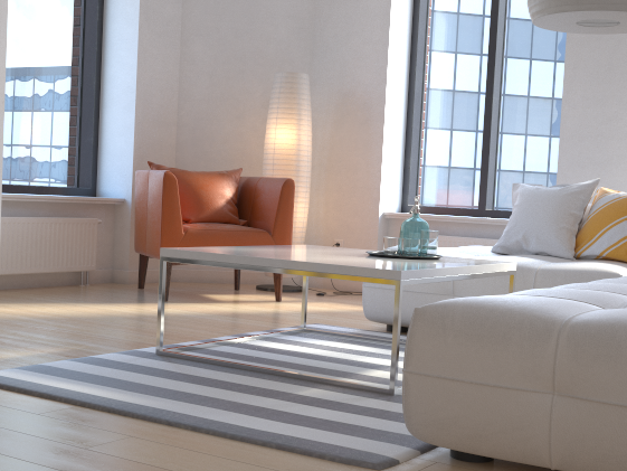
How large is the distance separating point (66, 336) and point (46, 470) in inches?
84.8

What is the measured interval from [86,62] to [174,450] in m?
5.02

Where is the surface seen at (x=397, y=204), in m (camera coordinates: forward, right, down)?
(7.43, 0.63, -0.23)

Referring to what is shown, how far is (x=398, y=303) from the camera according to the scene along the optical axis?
3409 millimetres

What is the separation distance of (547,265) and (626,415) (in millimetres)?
2456

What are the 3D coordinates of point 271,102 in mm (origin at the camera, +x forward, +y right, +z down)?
(7060, -302, -943)

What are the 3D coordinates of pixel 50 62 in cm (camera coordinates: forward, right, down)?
(686, -181, -119)

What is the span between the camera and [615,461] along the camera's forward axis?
234 cm

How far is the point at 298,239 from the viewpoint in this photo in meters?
7.05

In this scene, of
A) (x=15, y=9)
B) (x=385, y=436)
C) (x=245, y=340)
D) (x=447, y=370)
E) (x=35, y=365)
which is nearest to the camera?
(x=447, y=370)

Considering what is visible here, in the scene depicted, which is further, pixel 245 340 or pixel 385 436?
pixel 245 340

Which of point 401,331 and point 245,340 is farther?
point 401,331

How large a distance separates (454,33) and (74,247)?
317cm

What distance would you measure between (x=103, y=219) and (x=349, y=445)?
459 cm

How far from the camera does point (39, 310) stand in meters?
5.29

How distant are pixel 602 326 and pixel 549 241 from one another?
2.92m

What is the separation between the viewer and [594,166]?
20.9ft

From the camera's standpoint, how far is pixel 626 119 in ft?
20.5

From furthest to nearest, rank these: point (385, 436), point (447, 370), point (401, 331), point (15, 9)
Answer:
1. point (15, 9)
2. point (401, 331)
3. point (385, 436)
4. point (447, 370)

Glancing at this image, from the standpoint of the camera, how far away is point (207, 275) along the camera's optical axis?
24.3 feet

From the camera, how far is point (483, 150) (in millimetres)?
7133

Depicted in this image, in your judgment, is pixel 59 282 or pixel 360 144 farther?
pixel 360 144

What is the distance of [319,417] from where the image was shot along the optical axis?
3.01 m
